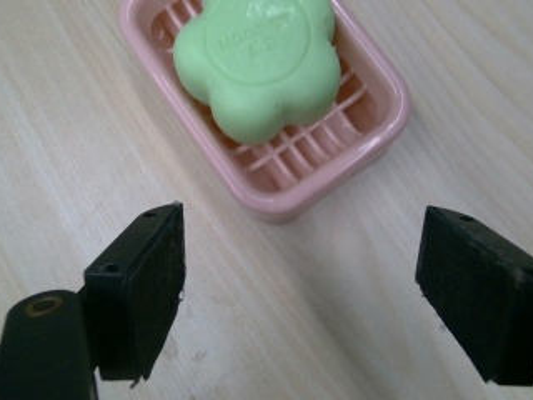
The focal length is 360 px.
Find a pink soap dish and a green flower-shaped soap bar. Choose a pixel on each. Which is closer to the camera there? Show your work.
Pink soap dish: pixel (277, 174), depth ≈ 16.2 cm
Green flower-shaped soap bar: pixel (255, 57), depth ≈ 12.8 cm
Depths: 12.8 < 16.2
Answer: green flower-shaped soap bar
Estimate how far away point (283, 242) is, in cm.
17.2
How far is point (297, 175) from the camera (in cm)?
16.4
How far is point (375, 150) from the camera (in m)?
0.143
